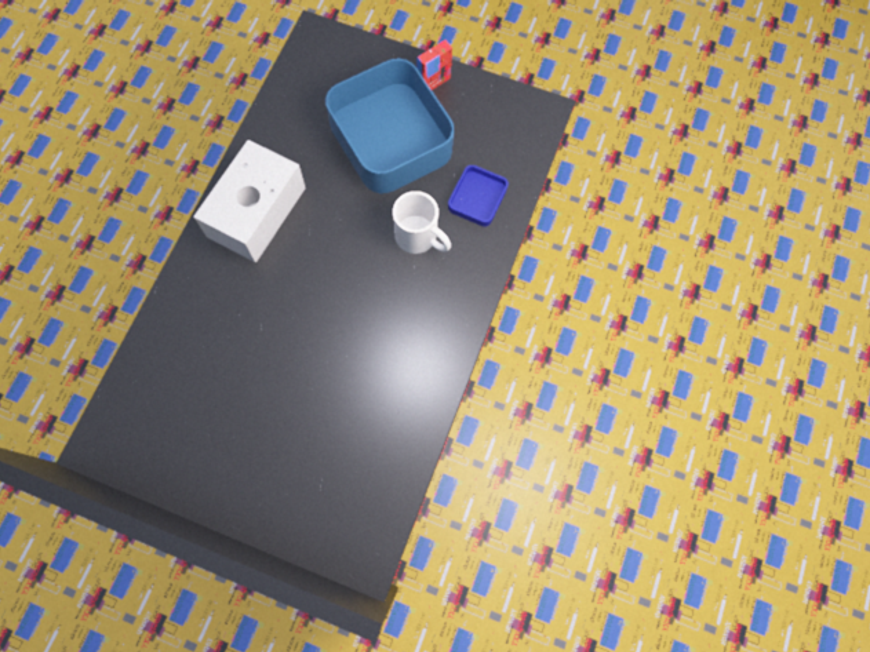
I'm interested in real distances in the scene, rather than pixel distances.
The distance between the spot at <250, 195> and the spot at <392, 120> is 29.6cm.
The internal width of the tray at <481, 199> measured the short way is 7.3cm.
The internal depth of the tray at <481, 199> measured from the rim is 1.5cm.
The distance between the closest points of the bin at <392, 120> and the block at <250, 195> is 9.4cm.
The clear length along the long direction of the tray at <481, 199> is 8.7cm.
